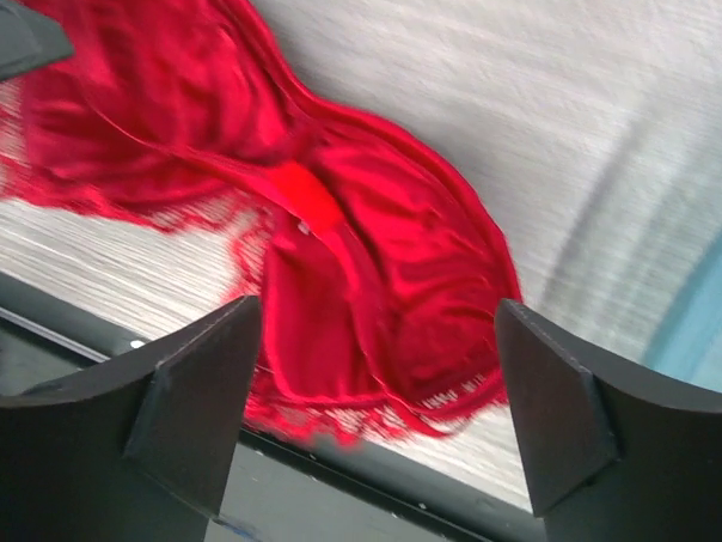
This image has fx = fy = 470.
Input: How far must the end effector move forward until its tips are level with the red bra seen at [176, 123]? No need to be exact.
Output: It's 12 cm.
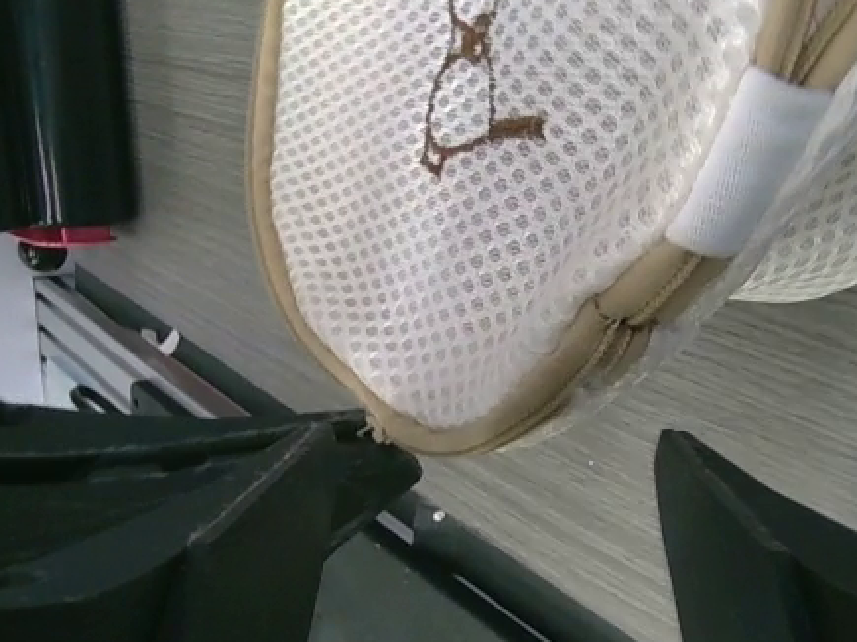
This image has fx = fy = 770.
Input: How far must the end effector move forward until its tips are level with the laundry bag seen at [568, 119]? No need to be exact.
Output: It's 4 cm.
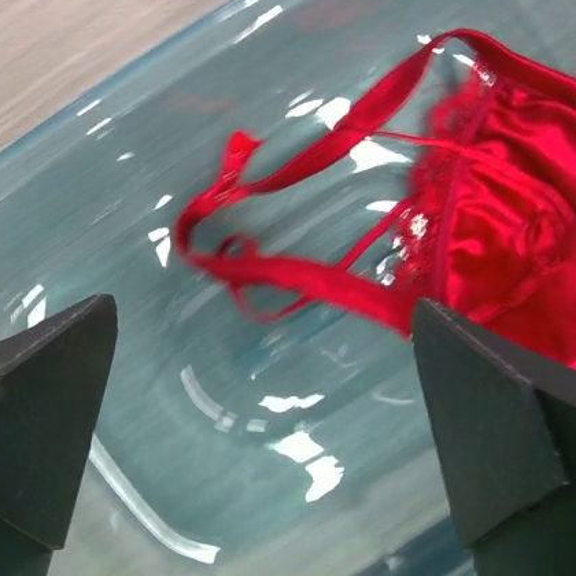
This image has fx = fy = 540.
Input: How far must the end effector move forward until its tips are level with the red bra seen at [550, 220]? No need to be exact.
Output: It's 9 cm.
